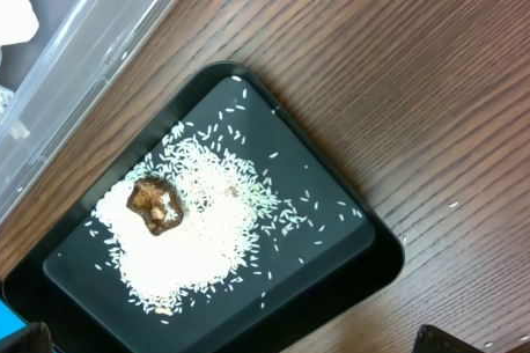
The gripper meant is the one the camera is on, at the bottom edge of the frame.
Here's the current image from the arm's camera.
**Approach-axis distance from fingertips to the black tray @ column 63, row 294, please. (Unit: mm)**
206

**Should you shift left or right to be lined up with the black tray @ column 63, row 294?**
left

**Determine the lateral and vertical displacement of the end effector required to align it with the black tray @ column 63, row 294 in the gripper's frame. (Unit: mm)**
155 left; 145 down

